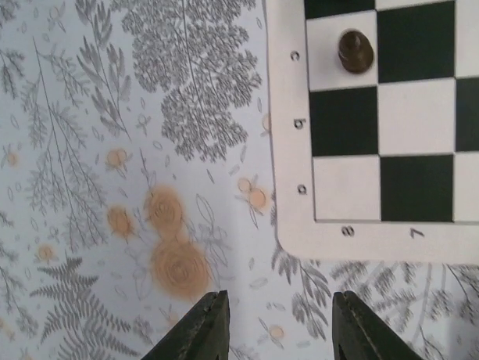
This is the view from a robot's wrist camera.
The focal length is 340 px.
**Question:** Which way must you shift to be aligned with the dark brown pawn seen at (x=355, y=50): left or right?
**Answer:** Right

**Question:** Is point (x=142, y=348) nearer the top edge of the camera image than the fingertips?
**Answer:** No

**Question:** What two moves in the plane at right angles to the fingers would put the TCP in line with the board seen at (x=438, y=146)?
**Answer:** Right by 8 centimetres; up by 2 centimetres

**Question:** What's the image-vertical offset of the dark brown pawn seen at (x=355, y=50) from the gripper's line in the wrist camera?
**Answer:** Up by 6 centimetres

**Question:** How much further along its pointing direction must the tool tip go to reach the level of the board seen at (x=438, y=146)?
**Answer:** 10 centimetres

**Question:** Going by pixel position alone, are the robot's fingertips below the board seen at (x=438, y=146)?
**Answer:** Yes

